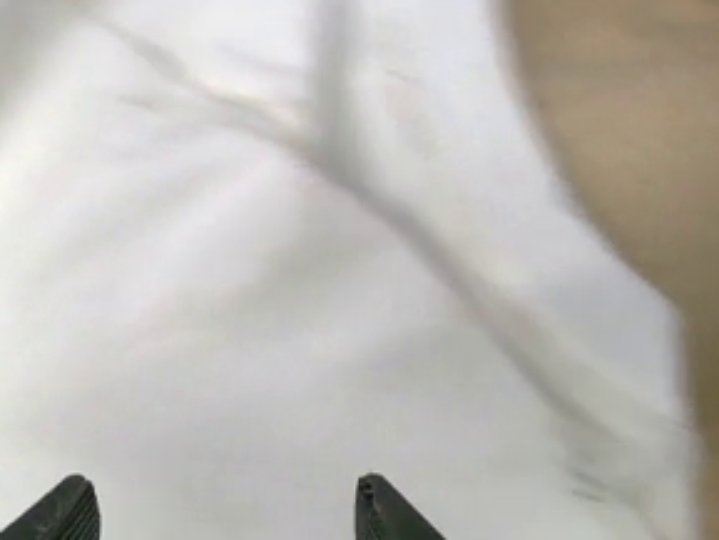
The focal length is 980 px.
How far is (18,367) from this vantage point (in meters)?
0.234

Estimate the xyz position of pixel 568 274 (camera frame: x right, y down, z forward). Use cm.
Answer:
(4.5, 0.2, 21.9)

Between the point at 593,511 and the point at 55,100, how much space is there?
156 mm

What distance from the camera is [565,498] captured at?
222mm

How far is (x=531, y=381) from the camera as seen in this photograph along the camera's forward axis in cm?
22.2

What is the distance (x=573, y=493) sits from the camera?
22.2cm

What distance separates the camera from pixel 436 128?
0.221 meters

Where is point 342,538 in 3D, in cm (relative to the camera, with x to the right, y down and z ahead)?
(-0.4, 6.4, 22.8)

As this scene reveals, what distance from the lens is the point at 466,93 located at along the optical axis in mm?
219

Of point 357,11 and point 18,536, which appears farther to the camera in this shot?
point 357,11

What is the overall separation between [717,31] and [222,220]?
0.112 metres

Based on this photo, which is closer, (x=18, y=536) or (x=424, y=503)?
(x=18, y=536)

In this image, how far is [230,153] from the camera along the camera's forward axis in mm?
226

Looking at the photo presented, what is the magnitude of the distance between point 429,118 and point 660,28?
50 mm

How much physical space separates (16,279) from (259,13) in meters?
0.086

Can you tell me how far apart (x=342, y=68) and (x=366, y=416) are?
7.9 centimetres

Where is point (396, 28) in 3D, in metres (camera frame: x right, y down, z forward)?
(0.008, -0.052, 0.220)

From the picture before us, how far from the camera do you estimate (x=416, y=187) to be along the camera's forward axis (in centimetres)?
22.2

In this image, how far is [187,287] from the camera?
0.229 meters

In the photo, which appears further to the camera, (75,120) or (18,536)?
(75,120)

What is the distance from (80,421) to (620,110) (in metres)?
0.143
